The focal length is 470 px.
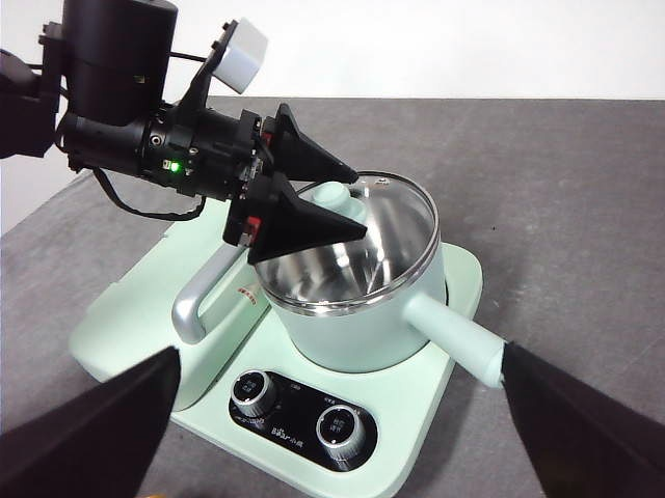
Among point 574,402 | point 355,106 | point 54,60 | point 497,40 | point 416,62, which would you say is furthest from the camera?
point 355,106

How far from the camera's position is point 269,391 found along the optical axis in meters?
0.380

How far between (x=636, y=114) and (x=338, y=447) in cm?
58.2

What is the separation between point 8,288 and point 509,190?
0.722 metres

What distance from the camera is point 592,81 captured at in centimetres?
66.0

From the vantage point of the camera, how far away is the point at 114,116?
29.2 cm

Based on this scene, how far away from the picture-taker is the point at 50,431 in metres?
0.081

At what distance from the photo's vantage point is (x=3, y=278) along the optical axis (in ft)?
2.364

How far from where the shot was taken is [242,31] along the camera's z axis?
11.40 inches

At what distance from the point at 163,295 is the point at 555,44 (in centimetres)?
60.4

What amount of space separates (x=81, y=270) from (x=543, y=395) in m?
0.722

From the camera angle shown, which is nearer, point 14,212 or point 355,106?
point 355,106

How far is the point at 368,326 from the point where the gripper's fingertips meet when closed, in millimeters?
225

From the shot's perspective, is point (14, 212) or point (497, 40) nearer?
point (497, 40)

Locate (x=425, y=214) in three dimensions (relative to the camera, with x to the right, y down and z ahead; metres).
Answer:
(0.070, -0.027, 0.385)

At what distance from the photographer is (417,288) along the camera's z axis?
34.5 cm

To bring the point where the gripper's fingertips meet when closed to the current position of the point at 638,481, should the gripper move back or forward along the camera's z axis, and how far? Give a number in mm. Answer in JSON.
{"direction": "back", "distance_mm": 50}

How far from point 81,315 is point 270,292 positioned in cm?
38.1

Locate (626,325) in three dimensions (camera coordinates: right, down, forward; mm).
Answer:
(254, 69, 419)

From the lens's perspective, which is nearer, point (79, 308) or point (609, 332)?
point (609, 332)

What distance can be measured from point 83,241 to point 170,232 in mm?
286

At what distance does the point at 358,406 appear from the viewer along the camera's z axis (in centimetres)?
36.7

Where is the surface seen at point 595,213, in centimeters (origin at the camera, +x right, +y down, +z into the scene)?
(28.1, -3.8, 51.9)

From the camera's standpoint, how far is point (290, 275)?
1.351 feet

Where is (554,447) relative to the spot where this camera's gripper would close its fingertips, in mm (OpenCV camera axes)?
(43, 12, -27)

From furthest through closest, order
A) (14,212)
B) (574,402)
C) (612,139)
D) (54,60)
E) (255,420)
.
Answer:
(14,212) > (612,139) > (255,420) > (54,60) > (574,402)

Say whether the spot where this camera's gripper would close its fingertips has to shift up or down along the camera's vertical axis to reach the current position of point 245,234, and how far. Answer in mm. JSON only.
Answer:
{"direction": "up", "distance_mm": 38}
